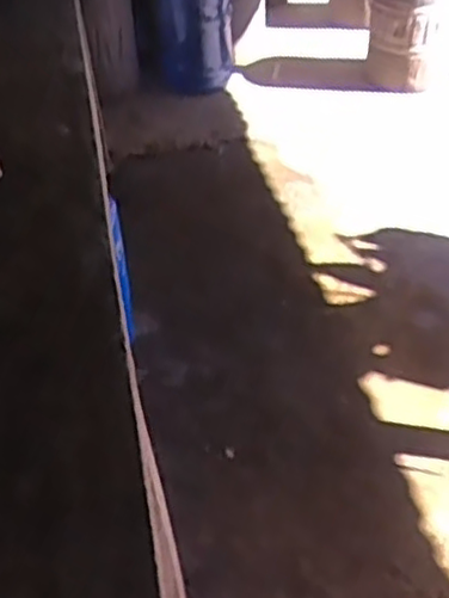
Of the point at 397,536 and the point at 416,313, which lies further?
the point at 416,313

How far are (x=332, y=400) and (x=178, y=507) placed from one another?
457 millimetres

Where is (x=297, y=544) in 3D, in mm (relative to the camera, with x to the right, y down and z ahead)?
(141, 474, 1483)

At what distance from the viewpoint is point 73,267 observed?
951 mm

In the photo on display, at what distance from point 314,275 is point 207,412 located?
512 mm

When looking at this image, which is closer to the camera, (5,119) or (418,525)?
(5,119)

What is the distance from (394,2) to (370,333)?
1.31 metres

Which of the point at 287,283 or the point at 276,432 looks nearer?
the point at 276,432

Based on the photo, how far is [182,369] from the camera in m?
1.87

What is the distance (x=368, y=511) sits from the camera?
153.0 centimetres

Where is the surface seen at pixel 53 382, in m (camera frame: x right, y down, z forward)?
(-0.180, 0.088, 0.803)

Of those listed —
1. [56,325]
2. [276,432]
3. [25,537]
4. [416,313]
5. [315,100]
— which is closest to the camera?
[25,537]

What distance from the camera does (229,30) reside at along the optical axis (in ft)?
9.16

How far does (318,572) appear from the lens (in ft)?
4.74

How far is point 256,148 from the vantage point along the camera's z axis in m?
2.56

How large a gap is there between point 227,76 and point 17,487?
2.33 m

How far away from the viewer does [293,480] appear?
1598 mm

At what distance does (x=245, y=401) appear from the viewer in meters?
1.80

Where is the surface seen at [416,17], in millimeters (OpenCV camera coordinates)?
(603, -889, 2551)

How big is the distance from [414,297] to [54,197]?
113.8cm

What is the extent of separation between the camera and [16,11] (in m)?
1.40

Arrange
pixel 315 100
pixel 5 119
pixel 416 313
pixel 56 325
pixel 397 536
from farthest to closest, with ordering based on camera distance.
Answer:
pixel 315 100
pixel 416 313
pixel 397 536
pixel 5 119
pixel 56 325

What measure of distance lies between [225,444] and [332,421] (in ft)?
0.81
